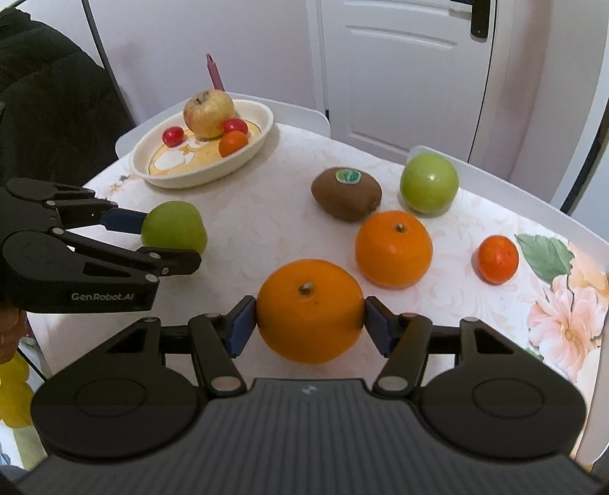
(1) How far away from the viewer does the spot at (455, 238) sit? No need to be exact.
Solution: Estimated at 23 centimetres.
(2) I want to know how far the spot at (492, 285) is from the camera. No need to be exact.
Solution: 19 centimetres from the camera.
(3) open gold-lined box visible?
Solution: No.
